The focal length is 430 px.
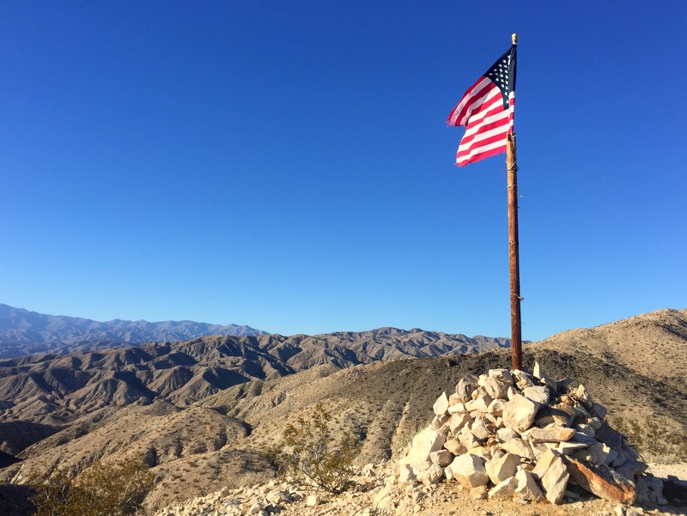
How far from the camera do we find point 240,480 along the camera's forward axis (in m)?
32.8

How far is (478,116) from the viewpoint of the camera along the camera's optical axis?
42.6 ft

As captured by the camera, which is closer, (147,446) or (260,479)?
(260,479)

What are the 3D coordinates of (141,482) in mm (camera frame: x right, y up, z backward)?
(-12528, -13938, -26469)

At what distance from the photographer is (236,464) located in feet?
117

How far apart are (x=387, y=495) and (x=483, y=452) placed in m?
2.65

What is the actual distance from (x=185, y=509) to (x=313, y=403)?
45.2m

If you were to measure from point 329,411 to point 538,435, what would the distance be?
49.3 m

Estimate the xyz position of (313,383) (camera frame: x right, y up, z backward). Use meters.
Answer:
(-5.39, -22.81, -77.75)

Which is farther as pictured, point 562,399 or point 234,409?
point 234,409

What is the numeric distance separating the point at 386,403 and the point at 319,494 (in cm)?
4195

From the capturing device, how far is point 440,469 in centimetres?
1052

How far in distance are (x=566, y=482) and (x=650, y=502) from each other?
2306mm

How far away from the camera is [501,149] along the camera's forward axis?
12.2 m

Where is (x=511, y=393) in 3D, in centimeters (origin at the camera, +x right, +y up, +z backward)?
(431, -348, -1096)

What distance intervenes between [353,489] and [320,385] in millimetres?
59633

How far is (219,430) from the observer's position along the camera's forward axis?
59.2 m

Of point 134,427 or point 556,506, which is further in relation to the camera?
point 134,427

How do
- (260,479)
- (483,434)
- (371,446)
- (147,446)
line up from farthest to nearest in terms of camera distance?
(147,446) → (371,446) → (260,479) → (483,434)

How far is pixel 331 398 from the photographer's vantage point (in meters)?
62.0

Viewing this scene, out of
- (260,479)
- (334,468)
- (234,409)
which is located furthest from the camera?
(234,409)

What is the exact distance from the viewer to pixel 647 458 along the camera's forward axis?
26.0m

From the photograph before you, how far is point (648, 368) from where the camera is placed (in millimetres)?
60969
